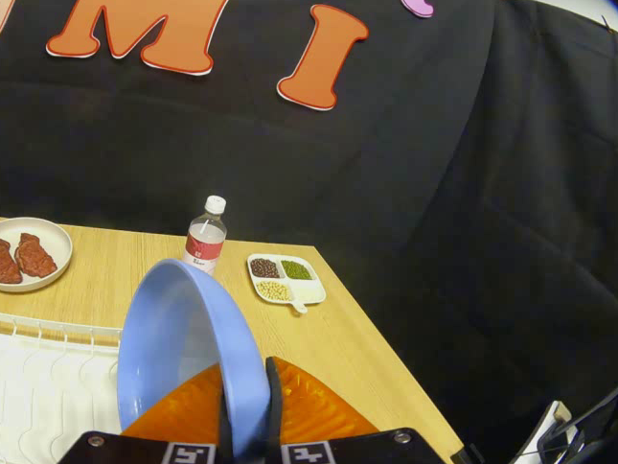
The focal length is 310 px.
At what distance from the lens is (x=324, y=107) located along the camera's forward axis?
67.5 cm

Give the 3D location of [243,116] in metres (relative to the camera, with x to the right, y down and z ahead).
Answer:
(-0.127, -0.278, 0.606)

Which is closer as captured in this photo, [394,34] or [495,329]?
[394,34]

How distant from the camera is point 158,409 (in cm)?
8.3

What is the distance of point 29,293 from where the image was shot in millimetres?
307

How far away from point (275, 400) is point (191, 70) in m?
0.63

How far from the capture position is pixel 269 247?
2.271 ft

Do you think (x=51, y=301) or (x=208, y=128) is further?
(x=208, y=128)

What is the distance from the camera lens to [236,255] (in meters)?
0.62

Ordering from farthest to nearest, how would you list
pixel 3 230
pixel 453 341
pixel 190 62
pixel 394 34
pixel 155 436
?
pixel 453 341 → pixel 394 34 → pixel 190 62 → pixel 3 230 → pixel 155 436

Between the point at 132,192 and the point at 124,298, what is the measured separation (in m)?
0.31

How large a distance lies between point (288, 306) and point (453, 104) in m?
0.80

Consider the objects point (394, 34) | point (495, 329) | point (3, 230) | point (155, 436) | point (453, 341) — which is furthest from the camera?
point (453, 341)

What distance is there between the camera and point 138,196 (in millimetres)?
600

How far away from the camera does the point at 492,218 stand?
798 millimetres

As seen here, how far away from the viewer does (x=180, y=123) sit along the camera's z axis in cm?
55.6

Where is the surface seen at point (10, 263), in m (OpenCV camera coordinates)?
(-0.453, 0.057, 0.316)

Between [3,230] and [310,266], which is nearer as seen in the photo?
[3,230]

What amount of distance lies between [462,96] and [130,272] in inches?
39.88

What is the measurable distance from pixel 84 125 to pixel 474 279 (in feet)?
3.48

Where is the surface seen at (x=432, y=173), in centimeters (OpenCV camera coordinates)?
(38.4, -20.1, 89.4)

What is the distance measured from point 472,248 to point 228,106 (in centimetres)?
77.5

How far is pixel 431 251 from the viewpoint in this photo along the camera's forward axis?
930 millimetres
